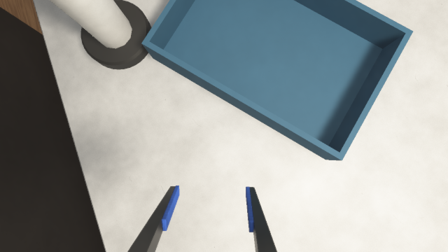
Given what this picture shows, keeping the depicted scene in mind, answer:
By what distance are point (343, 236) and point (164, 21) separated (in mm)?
345

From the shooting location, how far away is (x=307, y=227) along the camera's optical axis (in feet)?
1.12

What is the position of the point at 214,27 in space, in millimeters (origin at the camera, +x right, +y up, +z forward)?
(-14, 134, 368)

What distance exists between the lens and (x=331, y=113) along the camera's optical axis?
354mm

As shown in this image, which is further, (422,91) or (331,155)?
(422,91)

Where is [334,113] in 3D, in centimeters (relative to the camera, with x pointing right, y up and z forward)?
(14.5, 1.7, 35.4)

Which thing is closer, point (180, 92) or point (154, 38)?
point (154, 38)

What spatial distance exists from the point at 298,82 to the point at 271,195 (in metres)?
0.15

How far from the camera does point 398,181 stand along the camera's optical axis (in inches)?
13.65

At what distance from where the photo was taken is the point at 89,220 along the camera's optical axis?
0.73 meters

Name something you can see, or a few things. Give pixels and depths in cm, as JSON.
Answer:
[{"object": "bin", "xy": [284, 61], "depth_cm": 36.2}]

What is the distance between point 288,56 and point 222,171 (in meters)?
0.18

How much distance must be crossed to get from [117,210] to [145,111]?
13.3 cm

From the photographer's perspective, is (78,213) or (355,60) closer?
(355,60)

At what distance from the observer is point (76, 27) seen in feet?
1.23

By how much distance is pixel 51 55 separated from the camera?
369 mm

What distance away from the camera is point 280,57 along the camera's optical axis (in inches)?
14.28

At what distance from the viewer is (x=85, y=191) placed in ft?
2.50
